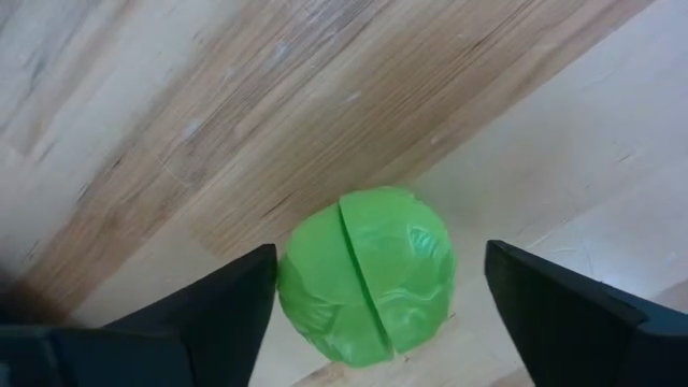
the round green cabbage-like toy measured width	0.049 metres
estimated depth of the round green cabbage-like toy	0.088 metres
